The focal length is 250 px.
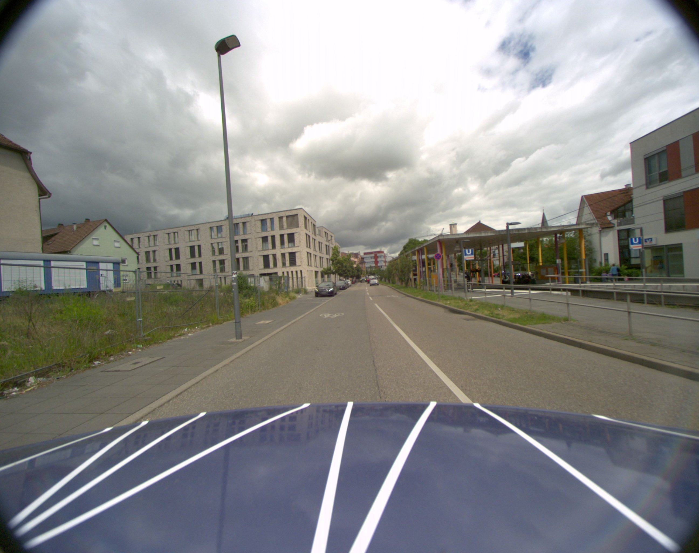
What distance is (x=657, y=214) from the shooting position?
20.5m

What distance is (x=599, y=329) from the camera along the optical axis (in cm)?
630

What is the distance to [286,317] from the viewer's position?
11.7 metres

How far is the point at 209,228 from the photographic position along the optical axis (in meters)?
48.3

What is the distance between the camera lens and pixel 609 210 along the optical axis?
120 ft

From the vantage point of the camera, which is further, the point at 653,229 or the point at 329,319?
the point at 653,229

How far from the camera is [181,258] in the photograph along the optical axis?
50163 millimetres

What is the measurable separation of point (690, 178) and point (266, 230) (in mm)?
49024

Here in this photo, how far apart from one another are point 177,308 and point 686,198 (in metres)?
35.0

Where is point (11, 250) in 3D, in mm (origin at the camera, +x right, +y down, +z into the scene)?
(-20797, -1726, 15028)

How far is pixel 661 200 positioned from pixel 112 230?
61.4m

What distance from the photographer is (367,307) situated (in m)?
15.1

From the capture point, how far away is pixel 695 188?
18015mm

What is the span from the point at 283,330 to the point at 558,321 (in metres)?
8.66

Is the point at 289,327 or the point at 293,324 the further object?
the point at 293,324

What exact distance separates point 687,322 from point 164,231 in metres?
66.3

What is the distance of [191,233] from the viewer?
49.6 meters

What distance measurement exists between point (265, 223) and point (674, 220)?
161ft

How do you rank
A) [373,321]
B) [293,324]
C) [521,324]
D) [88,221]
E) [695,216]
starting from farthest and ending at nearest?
[88,221] → [695,216] → [373,321] → [293,324] → [521,324]

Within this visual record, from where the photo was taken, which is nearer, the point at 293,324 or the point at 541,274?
the point at 293,324

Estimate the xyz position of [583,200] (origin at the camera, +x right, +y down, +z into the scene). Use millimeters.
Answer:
(37998, -12815, 40004)

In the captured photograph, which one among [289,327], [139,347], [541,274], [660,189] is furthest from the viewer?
[541,274]

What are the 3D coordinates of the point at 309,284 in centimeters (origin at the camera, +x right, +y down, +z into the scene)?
(-747, 88, 4463)
